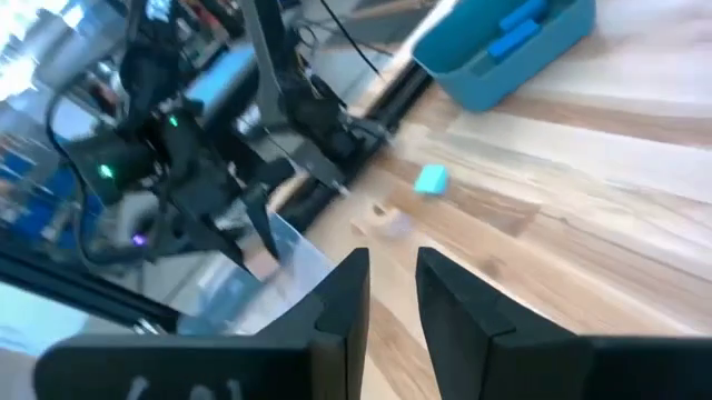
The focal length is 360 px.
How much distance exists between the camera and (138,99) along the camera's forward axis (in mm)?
367

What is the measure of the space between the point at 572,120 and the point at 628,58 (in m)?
0.086

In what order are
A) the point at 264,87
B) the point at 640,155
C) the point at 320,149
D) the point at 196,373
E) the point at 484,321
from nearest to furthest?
the point at 196,373, the point at 484,321, the point at 640,155, the point at 264,87, the point at 320,149

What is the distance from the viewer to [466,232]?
37.2cm

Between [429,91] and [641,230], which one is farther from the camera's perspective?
[429,91]

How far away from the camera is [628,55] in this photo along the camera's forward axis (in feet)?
1.216

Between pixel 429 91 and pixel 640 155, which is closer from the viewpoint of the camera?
pixel 640 155

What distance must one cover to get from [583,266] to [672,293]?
2.20 inches

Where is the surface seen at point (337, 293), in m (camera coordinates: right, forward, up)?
(-0.005, 0.074, -0.018)

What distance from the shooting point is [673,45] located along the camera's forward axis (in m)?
0.343

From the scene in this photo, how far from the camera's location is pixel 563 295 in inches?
11.03

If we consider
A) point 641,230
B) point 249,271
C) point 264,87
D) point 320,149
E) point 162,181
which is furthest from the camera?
point 320,149

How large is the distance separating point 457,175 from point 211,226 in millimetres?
289

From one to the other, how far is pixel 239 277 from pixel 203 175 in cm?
21.5

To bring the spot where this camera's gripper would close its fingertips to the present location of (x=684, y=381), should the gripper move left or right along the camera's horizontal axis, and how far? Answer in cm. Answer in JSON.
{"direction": "right", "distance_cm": 2.2}

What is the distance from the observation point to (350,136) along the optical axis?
0.551 metres

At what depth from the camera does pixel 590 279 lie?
275 millimetres

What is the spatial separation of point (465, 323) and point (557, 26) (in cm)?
44.2

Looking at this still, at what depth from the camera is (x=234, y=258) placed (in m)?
0.424

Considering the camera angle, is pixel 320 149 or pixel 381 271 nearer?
pixel 381 271

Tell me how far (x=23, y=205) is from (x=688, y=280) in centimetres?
485.8

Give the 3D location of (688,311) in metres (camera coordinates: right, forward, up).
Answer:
(0.209, 0.229, -0.068)

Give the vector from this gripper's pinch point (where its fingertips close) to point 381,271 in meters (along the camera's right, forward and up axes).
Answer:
(0.013, 0.307, -0.058)

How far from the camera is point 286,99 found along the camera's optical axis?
18.53 inches

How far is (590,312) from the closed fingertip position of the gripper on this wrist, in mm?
228

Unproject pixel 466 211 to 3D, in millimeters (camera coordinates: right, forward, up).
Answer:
(113, 387, -7)

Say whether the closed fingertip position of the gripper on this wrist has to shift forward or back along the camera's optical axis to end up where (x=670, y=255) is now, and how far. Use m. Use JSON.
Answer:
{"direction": "forward", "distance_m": 0.142}
